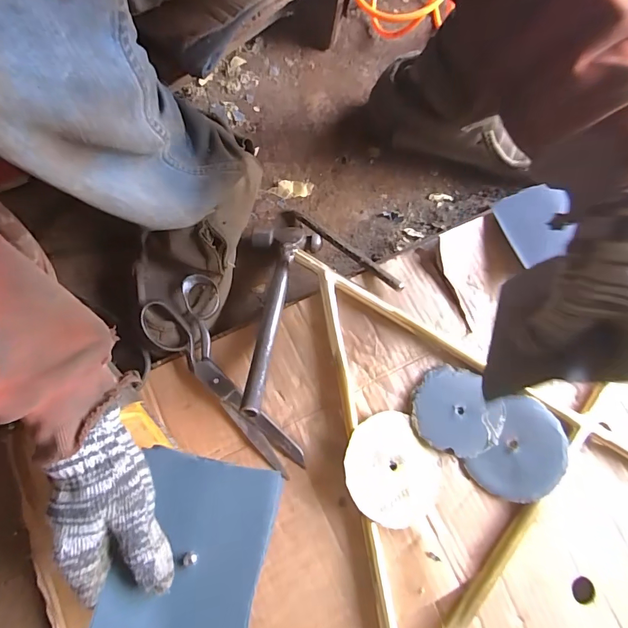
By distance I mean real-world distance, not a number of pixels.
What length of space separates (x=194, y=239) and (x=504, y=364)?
335mm

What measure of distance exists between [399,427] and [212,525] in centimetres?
21.1

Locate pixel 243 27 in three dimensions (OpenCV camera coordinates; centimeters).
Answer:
(-7.8, -31.6, 42.9)

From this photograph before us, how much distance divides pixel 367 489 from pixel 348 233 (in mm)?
318

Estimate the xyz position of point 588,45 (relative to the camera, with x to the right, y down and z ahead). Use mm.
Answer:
(159, -155, 225)

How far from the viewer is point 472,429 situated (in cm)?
41.2

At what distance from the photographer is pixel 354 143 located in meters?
0.567

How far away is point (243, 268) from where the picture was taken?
505mm

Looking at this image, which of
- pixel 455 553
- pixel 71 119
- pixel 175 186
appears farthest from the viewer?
pixel 455 553

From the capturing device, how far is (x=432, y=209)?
1.768 feet

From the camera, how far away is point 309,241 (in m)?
0.491

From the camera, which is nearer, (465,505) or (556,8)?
(556,8)

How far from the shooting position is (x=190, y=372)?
0.435 metres

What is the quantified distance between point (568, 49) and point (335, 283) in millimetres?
279

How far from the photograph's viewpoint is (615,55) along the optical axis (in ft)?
0.762

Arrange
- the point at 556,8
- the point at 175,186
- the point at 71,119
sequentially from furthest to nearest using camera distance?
the point at 175,186 > the point at 556,8 > the point at 71,119

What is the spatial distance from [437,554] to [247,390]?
0.251 metres

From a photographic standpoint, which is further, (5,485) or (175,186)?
(5,485)

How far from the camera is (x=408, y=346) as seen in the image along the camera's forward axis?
45.1 cm

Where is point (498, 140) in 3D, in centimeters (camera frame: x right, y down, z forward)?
(23.0, -21.7, 48.5)

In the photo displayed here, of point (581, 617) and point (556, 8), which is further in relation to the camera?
point (581, 617)

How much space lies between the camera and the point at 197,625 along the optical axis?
29.8 centimetres

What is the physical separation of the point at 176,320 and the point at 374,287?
0.229 metres
